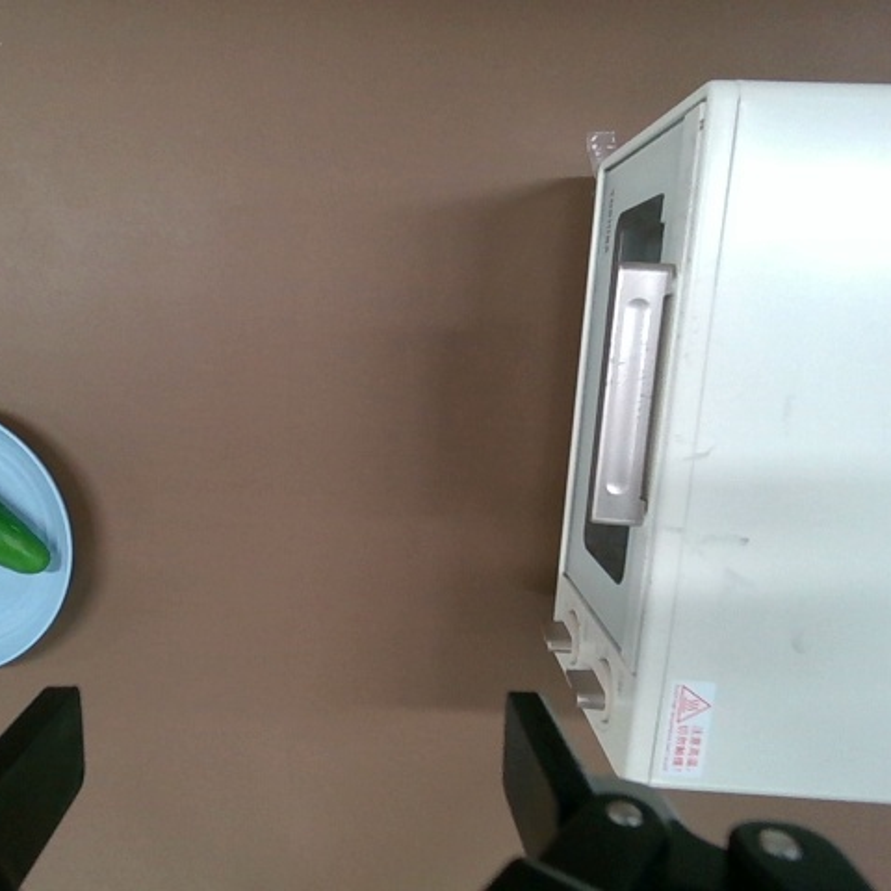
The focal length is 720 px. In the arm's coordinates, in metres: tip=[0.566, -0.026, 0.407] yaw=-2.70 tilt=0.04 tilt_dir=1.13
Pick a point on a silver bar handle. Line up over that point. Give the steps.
Silver bar handle: at (643, 283)
Going straight down, the gripper lands at: (356, 434)
Gap right in the picture ≈ 0.150 m
Gap up in the picture ≈ 0.099 m
Picture right, in the arm's axes = (cos(yaw), sin(yaw)) = (cos(-2.70), sin(-2.70)) = (-0.904, -0.427)
Picture up, in the arm's axes = (-sin(yaw), cos(yaw)) = (0.427, -0.904)
Move = gap right × picture right + gap up × picture up = 0.150 × (-0.904, -0.427) + 0.099 × (0.427, -0.904) = (-0.093, -0.154) m
Target = tip + move = (0.566, -0.026) + (-0.093, -0.154) = (0.473, -0.180) m
Length of the move = √((-0.093)² + (-0.154)²) = 0.180 m
Lined up to begin with (within 0.02 m)? 0.180 ≥ 0.02, so no
